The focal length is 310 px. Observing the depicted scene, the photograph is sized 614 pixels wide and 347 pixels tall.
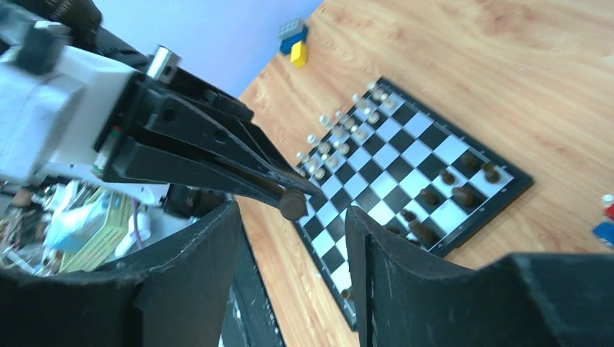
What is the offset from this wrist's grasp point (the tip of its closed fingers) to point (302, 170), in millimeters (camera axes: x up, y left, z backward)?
(19, -3, -407)

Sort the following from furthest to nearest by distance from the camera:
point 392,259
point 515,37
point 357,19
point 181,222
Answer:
point 181,222
point 357,19
point 515,37
point 392,259

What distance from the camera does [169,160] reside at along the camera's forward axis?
0.174 meters

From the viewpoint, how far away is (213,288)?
0.343 ft

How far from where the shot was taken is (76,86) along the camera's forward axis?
13.7 centimetres

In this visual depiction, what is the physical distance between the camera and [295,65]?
727 mm

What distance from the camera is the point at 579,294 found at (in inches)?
1.25

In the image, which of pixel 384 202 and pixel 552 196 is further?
pixel 384 202

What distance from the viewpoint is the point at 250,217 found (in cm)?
62.2

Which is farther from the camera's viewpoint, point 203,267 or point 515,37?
point 515,37

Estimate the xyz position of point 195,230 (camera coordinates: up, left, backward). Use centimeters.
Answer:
(-2.0, 3.7, -10.4)

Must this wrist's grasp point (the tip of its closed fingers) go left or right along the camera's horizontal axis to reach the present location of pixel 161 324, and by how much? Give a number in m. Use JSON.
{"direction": "left", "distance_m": 0.025}

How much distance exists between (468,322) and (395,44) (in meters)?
0.589

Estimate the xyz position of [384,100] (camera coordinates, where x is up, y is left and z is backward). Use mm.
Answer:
(109, -124, -478)

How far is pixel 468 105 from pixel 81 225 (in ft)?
3.396

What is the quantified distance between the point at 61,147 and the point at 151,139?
0.133 feet

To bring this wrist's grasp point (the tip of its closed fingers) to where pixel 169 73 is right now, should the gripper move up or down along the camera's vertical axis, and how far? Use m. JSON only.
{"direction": "up", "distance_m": 0.072}

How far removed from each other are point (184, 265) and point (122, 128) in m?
0.113

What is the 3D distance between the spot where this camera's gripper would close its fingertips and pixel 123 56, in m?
0.163

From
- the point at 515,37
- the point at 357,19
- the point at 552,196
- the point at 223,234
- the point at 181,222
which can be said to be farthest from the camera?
the point at 181,222

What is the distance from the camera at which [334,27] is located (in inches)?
27.22

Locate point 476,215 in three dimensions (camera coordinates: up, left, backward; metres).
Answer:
(-0.051, -0.199, -0.358)

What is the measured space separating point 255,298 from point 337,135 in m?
0.314

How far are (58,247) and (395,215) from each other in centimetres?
102.4

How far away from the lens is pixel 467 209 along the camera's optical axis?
14.37 inches

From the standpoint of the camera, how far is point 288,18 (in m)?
0.779

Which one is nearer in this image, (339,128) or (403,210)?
(403,210)
